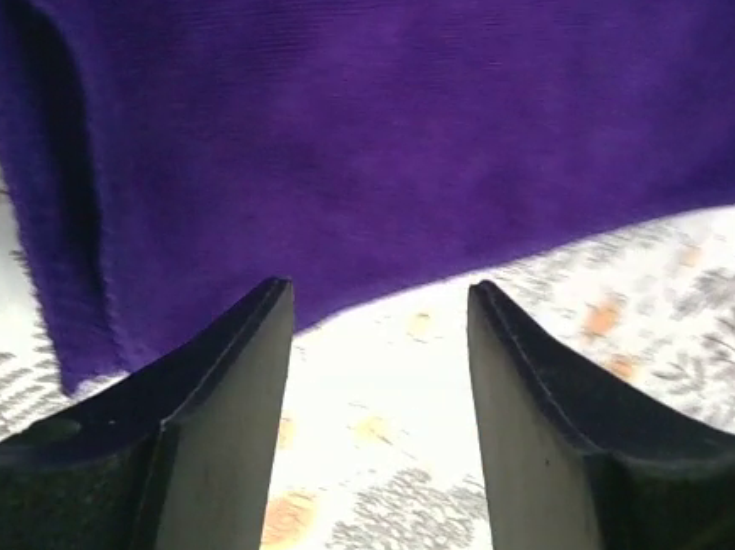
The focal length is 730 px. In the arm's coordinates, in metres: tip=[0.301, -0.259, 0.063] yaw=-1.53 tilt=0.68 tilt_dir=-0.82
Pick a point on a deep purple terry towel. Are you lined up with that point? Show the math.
Deep purple terry towel: pixel (395, 33)
Going straight down, the gripper lands at: (282, 206)
Error right in the picture ≈ 0.032 m
Error up in the picture ≈ 0.041 m
Picture right, in the arm's axes = (cos(yaw), sin(yaw)) = (cos(-1.53), sin(-1.53)) = (0.041, -0.999)
Picture up, in the arm's axes = (-sin(yaw), cos(yaw)) = (0.999, 0.041)
Move = error right × picture right + error up × picture up = 0.032 × (0.041, -0.999) + 0.041 × (0.999, 0.041) = (0.042, -0.030) m
Target = tip + move = (0.301, -0.259) + (0.042, -0.030) = (0.343, -0.289) m
Distance to move = √(0.042² + (-0.030)²) = 0.052 m
Lined up (within 0.02 m)? 0.052 ≥ 0.02, so no
